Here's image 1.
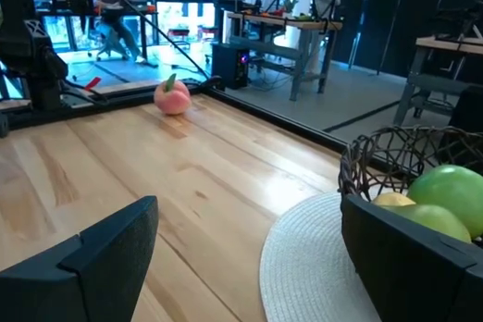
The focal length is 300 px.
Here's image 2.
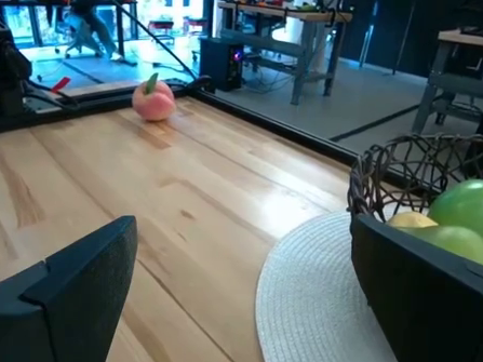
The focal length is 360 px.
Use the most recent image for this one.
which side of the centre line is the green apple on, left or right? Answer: Right.
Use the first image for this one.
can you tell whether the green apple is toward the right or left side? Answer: Right.
